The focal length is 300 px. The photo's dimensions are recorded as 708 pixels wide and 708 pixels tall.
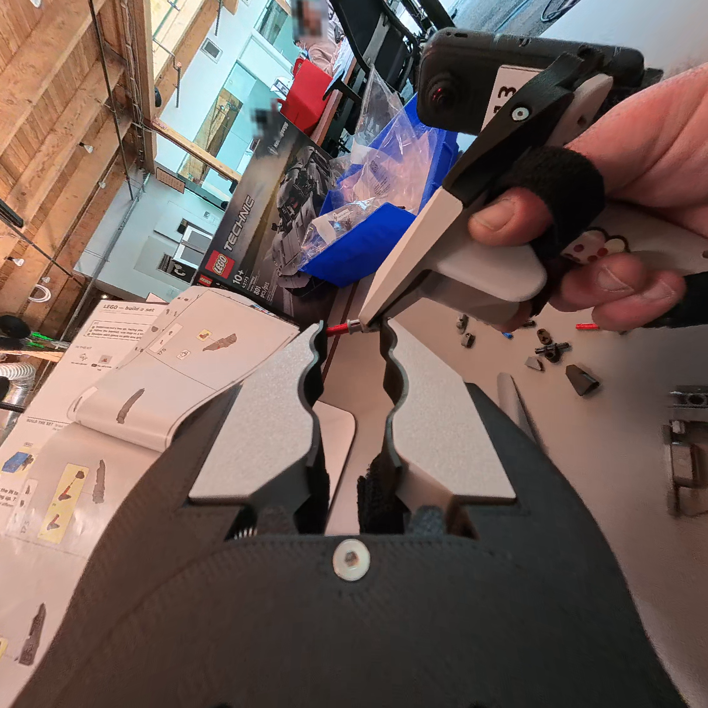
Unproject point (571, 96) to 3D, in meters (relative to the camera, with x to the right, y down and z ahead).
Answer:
(0.085, -0.101, 0.117)

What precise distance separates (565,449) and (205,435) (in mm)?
238

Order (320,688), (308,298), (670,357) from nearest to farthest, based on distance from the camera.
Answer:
(320,688) < (670,357) < (308,298)

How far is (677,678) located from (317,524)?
316 millimetres

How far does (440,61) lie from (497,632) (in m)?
0.242

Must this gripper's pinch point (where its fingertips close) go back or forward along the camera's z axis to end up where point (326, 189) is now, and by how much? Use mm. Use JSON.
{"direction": "forward", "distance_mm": 507}

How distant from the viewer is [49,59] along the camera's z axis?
3.321 m

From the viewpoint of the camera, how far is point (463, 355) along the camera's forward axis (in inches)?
12.46

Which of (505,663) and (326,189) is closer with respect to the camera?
(505,663)

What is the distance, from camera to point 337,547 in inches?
2.02

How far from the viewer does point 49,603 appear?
296mm

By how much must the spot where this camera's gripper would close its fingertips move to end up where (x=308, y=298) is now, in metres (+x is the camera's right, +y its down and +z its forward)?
(-0.095, -0.102, 0.472)

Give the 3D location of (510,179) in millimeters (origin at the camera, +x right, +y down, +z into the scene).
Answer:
(60, -67, 114)

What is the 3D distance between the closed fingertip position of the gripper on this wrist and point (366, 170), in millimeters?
440

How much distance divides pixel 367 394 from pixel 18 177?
6.272 m

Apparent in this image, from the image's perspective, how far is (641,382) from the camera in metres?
0.193

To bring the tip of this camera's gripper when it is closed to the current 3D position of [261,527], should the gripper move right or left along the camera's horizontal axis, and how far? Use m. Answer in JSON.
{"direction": "left", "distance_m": 0.018}

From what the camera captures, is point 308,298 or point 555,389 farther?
point 308,298

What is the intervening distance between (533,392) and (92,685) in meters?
0.275

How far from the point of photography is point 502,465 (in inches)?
2.71

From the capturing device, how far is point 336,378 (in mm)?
516

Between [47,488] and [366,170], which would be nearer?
[47,488]

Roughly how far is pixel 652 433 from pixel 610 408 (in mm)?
25

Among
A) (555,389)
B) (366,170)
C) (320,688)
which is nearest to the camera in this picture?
(320,688)

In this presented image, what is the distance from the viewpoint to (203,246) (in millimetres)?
1395

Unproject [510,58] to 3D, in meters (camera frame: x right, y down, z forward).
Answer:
(0.083, -0.156, 0.156)

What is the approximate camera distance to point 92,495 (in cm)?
32.9
